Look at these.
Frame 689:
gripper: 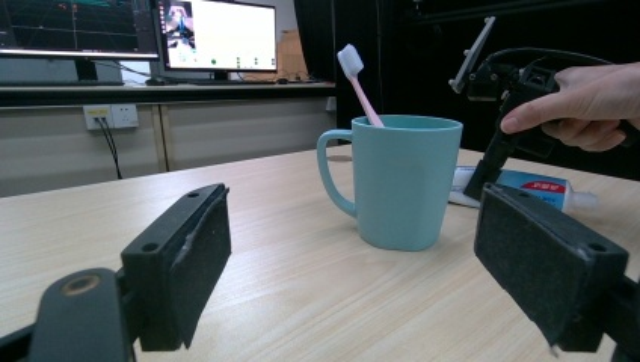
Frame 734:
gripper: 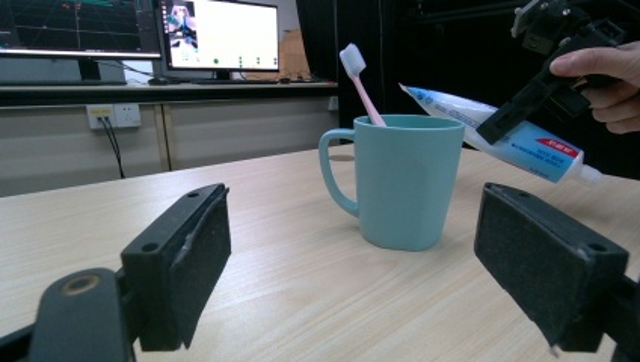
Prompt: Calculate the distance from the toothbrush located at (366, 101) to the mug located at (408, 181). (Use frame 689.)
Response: 0.092 m

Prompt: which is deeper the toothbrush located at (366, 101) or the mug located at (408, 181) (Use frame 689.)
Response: the toothbrush

